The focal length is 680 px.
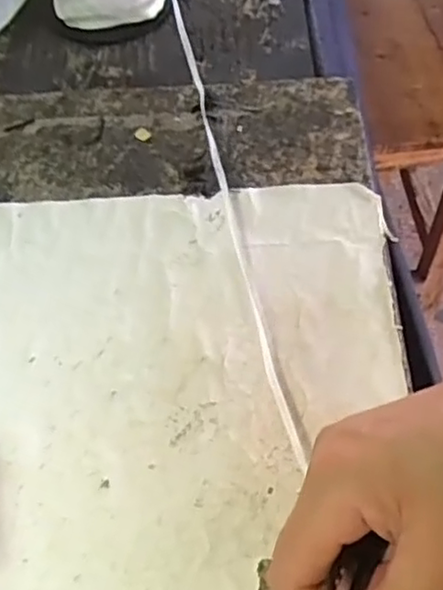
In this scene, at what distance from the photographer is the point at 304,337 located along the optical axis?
1.154 feet

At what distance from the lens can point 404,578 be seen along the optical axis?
229 millimetres

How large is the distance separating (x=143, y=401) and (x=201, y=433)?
3.3 cm

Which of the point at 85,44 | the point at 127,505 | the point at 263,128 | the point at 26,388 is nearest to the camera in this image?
the point at 127,505

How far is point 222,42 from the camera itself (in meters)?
0.477

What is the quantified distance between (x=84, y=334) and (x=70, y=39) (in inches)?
9.47

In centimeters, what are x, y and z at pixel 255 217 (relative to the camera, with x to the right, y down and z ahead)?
(2.0, -4.5, 39.3)

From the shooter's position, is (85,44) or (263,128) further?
(85,44)

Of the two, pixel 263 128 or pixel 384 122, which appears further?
pixel 384 122

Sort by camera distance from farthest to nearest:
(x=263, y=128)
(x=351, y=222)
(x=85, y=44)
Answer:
(x=85, y=44) > (x=263, y=128) > (x=351, y=222)

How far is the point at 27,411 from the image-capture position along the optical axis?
0.338m

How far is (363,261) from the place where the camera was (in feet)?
1.220

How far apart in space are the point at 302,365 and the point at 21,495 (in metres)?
0.148

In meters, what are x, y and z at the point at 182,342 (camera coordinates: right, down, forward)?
(-0.020, 0.025, 0.351)

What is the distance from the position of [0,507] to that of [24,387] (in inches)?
2.36

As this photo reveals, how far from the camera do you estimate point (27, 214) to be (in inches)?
15.73

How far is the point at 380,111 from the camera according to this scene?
29.40 inches

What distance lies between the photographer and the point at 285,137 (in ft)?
1.386

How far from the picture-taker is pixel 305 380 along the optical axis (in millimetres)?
339

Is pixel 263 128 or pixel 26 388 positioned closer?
pixel 26 388

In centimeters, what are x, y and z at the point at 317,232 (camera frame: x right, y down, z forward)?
(5.5, -3.5, 38.4)

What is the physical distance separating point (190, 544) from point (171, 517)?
0.050ft

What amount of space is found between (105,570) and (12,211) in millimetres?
210
